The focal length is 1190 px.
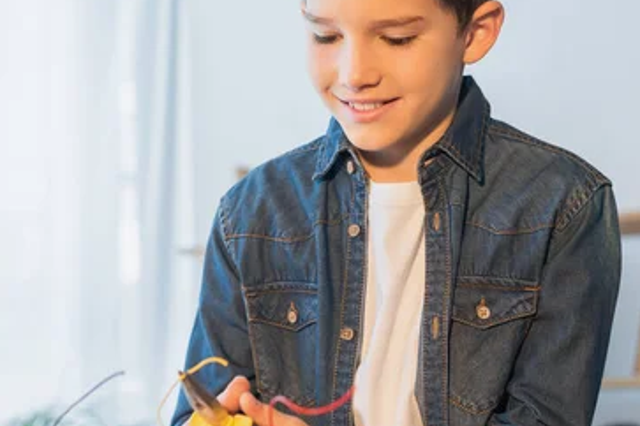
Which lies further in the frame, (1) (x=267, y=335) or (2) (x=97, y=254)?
(2) (x=97, y=254)

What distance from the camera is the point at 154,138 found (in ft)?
13.4

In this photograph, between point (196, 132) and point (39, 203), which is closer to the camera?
point (39, 203)

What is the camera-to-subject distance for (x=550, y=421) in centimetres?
116

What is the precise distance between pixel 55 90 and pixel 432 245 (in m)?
2.58

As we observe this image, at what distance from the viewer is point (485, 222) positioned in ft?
4.23

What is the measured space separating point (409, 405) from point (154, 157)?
9.56 ft

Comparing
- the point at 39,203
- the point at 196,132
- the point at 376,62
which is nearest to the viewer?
the point at 376,62

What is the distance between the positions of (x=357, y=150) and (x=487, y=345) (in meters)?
0.27

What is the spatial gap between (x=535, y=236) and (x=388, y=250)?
178mm

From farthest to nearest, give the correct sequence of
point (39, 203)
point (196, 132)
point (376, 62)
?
point (196, 132) → point (39, 203) → point (376, 62)

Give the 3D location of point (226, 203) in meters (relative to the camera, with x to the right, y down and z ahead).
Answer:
(-0.11, -0.01, 1.45)

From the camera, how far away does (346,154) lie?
1.37 metres

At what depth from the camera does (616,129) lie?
12.0ft

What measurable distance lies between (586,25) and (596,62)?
0.42 feet

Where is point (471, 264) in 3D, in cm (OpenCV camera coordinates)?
(16, 6, 128)

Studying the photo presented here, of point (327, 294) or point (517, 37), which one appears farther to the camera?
point (517, 37)

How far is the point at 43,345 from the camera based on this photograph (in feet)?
11.7

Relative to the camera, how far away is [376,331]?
1.32 m

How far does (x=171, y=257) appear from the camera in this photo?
4.12 metres

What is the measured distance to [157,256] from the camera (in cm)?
405

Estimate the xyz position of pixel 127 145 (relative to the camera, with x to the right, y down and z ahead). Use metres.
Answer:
(-0.65, -0.23, 4.03)

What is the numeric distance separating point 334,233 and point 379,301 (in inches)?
3.8
